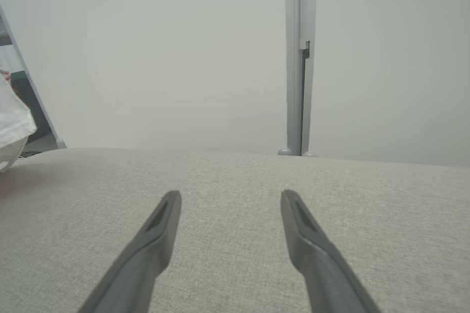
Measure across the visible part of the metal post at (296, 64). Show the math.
Real size ≈ 6.3 cm
Opposite edges: (286, 64), (313, 65)
Size in the image = √((313 − 286)² + (65 − 64)²) = 27 px
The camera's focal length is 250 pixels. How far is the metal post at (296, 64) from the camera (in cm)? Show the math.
Distance = focal length × real size / size in the image = 250 × 6.3 / 27 = 58.3 cm
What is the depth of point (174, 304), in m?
0.167
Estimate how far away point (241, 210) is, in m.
0.248
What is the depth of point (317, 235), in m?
0.080
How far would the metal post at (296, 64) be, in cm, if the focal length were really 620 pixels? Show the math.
Distance = focal length × real size / size in the image = 620 × 6.3 / 27 = 144.7 cm
